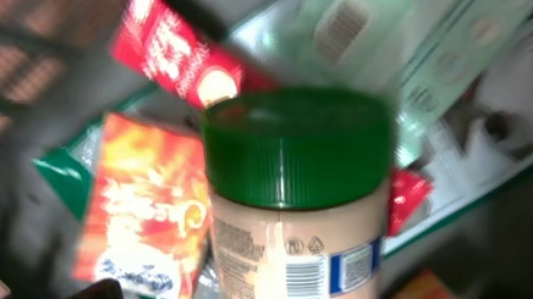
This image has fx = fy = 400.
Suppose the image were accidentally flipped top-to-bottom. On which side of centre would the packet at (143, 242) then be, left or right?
left
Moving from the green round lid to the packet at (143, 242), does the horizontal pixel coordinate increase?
no
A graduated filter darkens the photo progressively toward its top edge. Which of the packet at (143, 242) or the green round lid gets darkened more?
the green round lid
